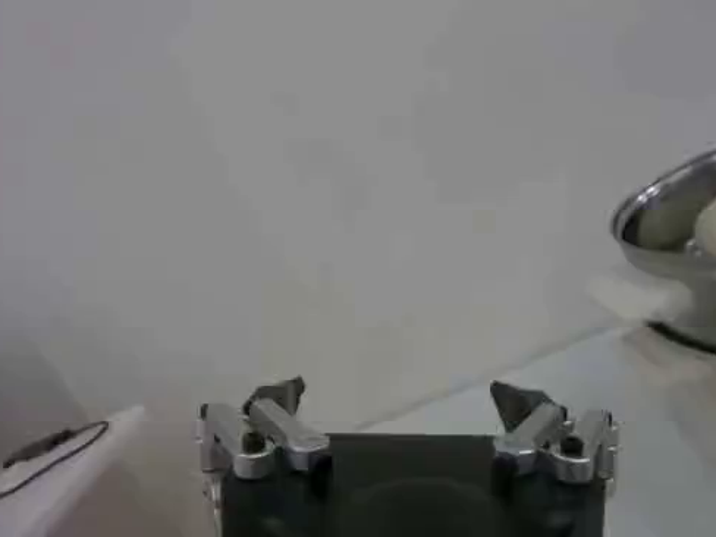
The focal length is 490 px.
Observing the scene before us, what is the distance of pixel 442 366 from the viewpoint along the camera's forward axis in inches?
28.11

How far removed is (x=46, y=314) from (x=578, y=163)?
789 millimetres

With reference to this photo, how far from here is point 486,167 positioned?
24.64 inches

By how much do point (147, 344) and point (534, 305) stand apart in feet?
1.882

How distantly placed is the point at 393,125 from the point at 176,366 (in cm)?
48.0

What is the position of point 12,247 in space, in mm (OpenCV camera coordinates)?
(-497, -31, 711)

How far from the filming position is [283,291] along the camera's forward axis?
0.698m

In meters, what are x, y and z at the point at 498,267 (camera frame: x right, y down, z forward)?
(0.195, -0.001, 0.664)

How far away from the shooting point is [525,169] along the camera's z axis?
0.622 m

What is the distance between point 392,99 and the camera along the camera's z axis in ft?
2.000

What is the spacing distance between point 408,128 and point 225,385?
468 millimetres

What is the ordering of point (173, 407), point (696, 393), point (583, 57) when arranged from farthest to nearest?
point (173, 407) → point (583, 57) → point (696, 393)

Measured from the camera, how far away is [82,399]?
0.776 meters

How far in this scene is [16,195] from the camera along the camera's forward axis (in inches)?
27.05

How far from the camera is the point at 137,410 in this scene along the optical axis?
0.655 m

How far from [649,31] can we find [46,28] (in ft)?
2.435

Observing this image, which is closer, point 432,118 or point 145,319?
point 432,118

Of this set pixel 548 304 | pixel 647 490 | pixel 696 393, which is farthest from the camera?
pixel 548 304

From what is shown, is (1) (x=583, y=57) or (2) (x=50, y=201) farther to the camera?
(2) (x=50, y=201)

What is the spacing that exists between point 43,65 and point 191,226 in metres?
0.270

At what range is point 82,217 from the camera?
27.07 inches

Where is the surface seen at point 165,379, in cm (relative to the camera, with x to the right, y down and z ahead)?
(-29.7, 17.1, 75.5)

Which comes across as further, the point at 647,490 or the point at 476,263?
the point at 476,263
